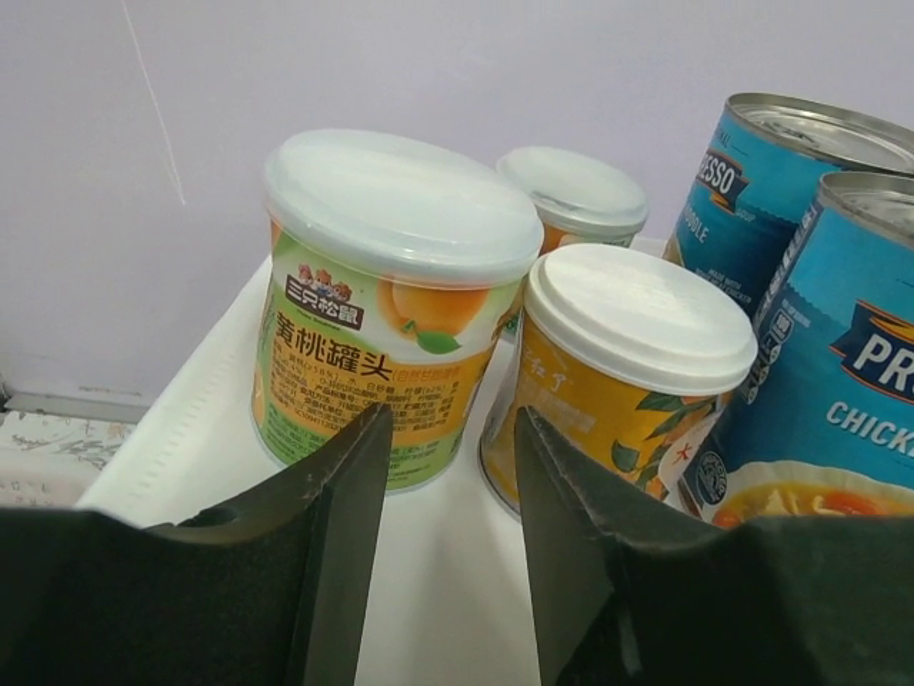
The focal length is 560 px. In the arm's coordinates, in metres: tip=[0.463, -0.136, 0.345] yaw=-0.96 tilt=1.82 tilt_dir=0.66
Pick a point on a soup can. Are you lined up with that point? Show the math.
Soup can: at (814, 436)
Where the gripper would land, going straight down: (446, 420)
Error right in the image ≈ 0.096 m
Error up in the image ≈ -0.005 m
Image right, in the arm's axes = (cos(yaw), sin(yaw)) = (cos(-0.96), sin(-0.96)) = (0.574, -0.819)
Image up, in the arm's axes = (-sin(yaw), cos(yaw)) = (0.819, 0.574)
Move = error right × image right + error up × image up = 0.096 × (0.574, -0.819) + (-0.005) × (0.819, 0.574) = (0.051, -0.081) m
Target = tip + move = (0.463, -0.136) + (0.051, -0.081) = (0.514, -0.217) m
Length of the move = √(0.051² + (-0.081)²) = 0.096 m
Lined up (within 0.02 m)? 0.096 ≥ 0.02, so no
